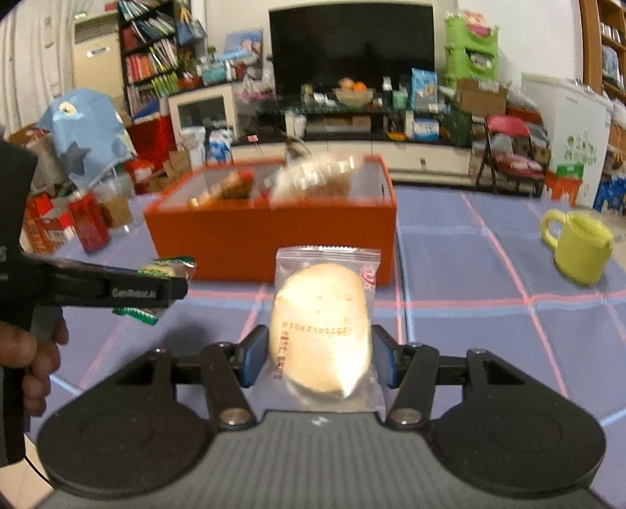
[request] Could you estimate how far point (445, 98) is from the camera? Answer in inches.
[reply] The depth is 60.7 inches.
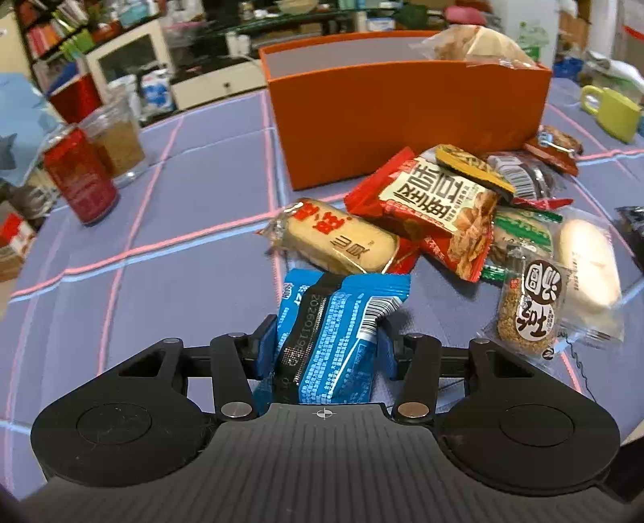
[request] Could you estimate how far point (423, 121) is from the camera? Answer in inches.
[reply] The depth is 8.9 inches.
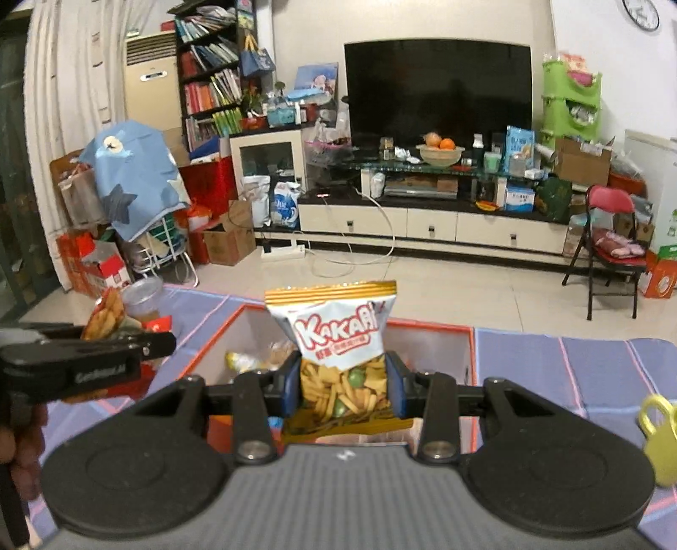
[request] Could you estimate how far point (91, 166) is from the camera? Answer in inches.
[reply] The depth is 44.2 inches.
